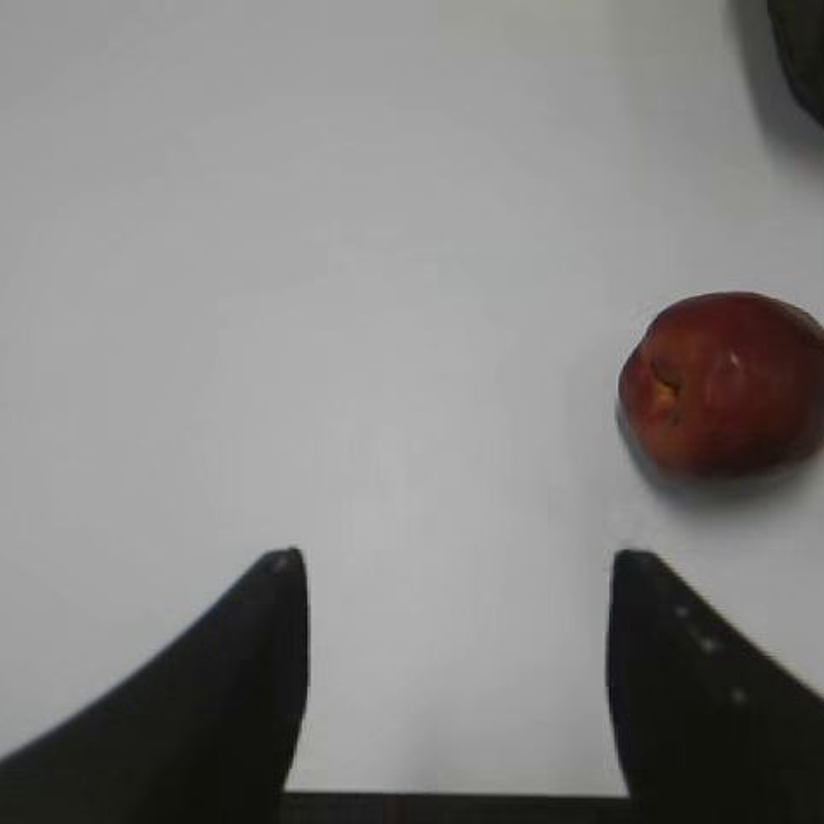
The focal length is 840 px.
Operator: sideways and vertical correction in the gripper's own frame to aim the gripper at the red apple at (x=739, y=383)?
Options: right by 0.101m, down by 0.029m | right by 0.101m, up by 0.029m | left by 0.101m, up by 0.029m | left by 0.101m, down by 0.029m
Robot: right by 0.101m, down by 0.029m
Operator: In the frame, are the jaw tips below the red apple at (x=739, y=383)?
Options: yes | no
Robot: yes
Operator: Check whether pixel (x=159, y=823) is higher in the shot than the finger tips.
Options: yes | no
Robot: no
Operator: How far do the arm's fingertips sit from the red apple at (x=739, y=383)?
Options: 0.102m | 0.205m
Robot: 0.205m
